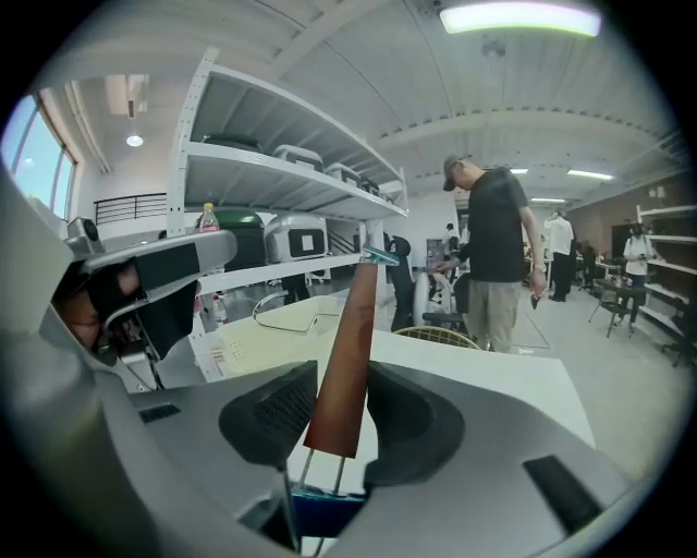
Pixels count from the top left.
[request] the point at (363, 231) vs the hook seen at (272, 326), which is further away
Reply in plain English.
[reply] Between the hook seen at (272, 326) and the point at (363, 231), the one that lies farther from the camera is the point at (363, 231).
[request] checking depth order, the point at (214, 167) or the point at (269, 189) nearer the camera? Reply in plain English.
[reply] Of the point at (214, 167) and the point at (269, 189), the one in front from the camera's view is the point at (214, 167).
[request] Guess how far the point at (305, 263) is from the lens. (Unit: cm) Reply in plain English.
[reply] The z-distance from the camera to the point at (305, 263) is 67.4 centimetres.
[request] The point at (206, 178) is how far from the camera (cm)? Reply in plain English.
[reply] The image puts the point at (206, 178) at a depth of 50.2 centimetres.
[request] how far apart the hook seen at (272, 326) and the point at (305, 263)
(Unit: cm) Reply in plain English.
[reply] The segment joining the hook seen at (272, 326) and the point at (305, 263) has a length of 31.2 centimetres.
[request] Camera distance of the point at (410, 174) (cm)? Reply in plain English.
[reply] Seen from the camera, the point at (410, 174) lies at a depth of 348.2 centimetres.
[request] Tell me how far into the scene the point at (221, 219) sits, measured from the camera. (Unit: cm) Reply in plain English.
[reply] The z-distance from the camera to the point at (221, 219) is 51.6 centimetres.
